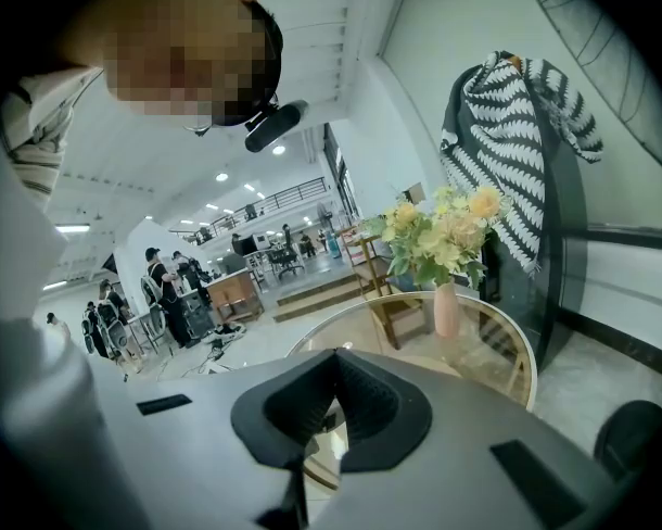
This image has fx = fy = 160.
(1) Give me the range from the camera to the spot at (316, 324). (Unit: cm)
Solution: Approximately 156.1 centimetres.
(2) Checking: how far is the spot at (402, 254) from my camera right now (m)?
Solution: That's 0.276 metres.
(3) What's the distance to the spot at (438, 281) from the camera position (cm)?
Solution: It's roughly 24.6 centimetres from the lens.
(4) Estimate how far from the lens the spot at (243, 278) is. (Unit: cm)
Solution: I'd estimate 223.6 centimetres.
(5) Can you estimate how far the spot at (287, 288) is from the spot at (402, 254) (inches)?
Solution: About 97.4 inches apart.
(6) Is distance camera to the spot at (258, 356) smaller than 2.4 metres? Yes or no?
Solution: Yes
